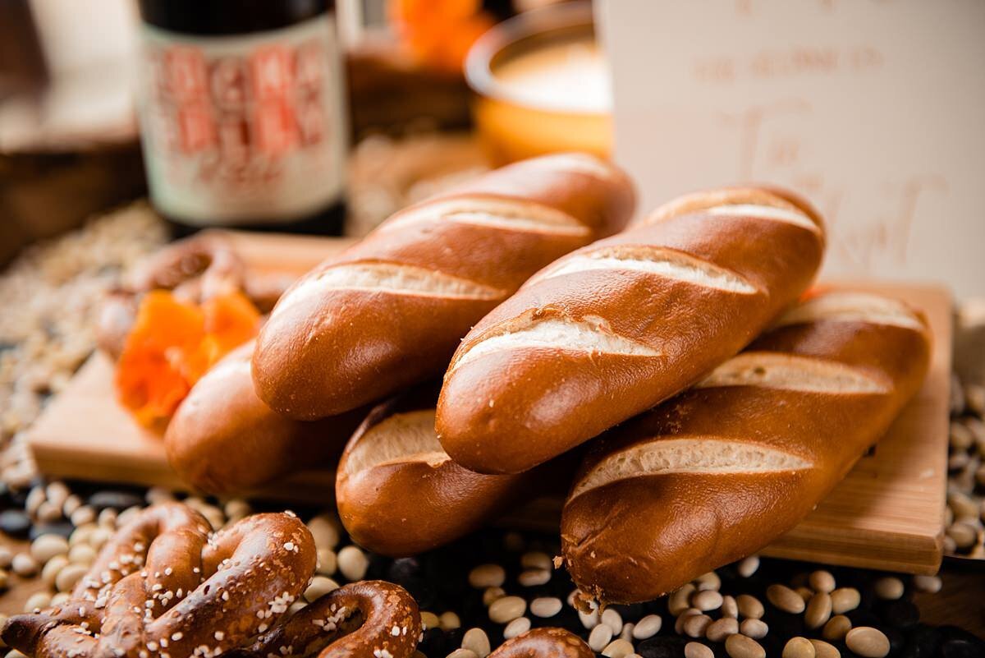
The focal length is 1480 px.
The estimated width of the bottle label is 6.3 cm.
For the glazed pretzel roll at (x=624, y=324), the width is 4.1 cm.
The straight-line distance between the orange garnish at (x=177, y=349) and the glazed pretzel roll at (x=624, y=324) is 14.2 cm.
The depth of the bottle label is 49.7 cm.
